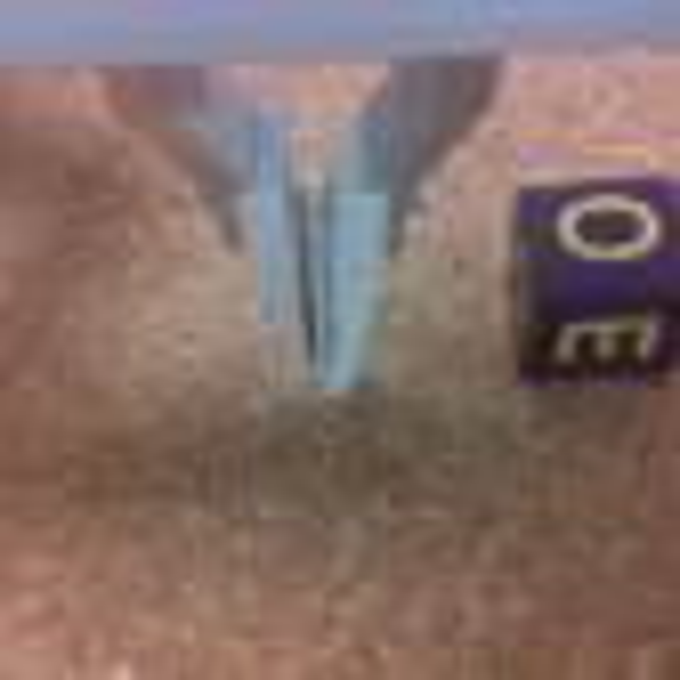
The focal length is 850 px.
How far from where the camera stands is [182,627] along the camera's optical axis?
0.176 metres

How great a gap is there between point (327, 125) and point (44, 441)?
5.23 inches

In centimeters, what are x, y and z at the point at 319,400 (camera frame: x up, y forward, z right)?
(-1.5, 20.8, -0.7)

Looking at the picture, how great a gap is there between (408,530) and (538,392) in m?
0.048

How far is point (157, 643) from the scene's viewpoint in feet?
0.573

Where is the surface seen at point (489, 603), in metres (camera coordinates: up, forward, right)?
(-0.054, 0.175, 0.029)

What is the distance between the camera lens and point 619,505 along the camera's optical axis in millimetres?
186

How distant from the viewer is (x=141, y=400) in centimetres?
21.1

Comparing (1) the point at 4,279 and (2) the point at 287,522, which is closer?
(2) the point at 287,522

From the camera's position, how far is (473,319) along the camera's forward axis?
22.0 centimetres

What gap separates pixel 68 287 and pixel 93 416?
45 mm

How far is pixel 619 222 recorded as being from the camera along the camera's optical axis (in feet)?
0.625

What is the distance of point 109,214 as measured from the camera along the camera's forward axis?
0.253m

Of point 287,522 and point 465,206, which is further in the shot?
point 465,206

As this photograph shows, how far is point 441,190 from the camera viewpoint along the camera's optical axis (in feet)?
0.823

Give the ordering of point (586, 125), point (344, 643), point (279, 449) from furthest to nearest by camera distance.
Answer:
point (586, 125) → point (279, 449) → point (344, 643)

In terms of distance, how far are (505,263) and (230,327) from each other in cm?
7.3

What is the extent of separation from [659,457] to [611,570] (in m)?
0.031

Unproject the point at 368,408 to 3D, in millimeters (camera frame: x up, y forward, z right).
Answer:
(-16, 206, 5)

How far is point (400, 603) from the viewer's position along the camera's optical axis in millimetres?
176

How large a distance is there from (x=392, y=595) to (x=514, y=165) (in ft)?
0.449

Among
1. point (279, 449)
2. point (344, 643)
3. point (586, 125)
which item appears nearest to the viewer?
point (344, 643)

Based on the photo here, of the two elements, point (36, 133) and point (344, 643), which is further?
point (36, 133)
